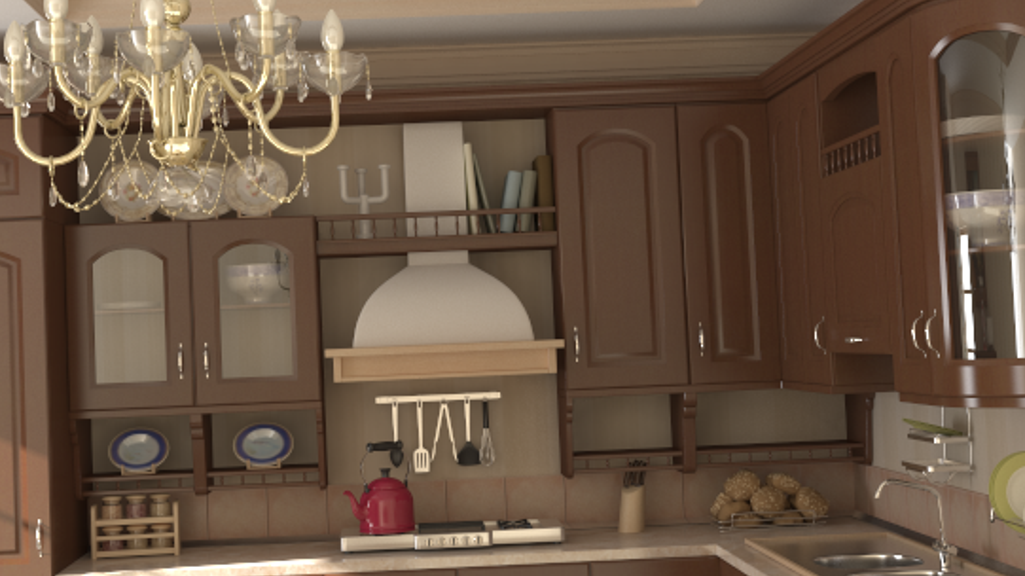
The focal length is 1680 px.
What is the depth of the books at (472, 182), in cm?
565.3
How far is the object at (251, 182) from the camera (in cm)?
555.7
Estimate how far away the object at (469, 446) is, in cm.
570.4
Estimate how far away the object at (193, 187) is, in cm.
560.6
